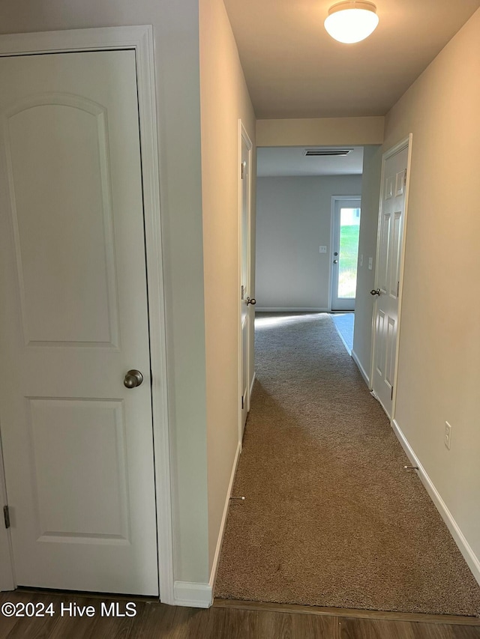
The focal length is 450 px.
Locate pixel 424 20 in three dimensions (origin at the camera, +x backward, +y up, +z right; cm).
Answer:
(-203, 135, 84)

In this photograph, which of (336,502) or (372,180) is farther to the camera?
(372,180)

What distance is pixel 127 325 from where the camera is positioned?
5.25 ft

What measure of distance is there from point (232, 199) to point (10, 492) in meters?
1.67

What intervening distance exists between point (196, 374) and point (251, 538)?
102 centimetres

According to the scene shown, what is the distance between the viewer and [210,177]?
1665 millimetres

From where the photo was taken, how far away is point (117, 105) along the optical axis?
4.85 ft

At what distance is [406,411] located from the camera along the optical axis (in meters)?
2.99

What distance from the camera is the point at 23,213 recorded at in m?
1.58

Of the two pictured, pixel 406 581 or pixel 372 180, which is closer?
pixel 406 581

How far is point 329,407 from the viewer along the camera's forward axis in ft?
12.2

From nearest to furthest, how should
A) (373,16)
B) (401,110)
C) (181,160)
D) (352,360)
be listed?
(181,160) < (373,16) < (401,110) < (352,360)

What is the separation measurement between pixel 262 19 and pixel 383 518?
2452 mm

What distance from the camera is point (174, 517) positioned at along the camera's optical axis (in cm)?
171

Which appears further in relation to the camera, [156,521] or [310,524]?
[310,524]

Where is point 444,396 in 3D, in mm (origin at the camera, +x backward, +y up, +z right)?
(-2301, -395, 1045)

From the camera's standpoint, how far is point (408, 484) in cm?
259

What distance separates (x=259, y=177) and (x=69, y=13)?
21.4 feet

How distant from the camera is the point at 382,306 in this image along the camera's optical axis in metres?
3.71

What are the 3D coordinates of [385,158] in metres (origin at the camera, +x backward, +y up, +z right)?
(-3.65, 1.31, 1.18)

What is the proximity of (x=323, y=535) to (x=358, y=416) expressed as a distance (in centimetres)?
151

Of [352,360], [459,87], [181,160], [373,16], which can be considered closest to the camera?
[181,160]

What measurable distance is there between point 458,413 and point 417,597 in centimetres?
81
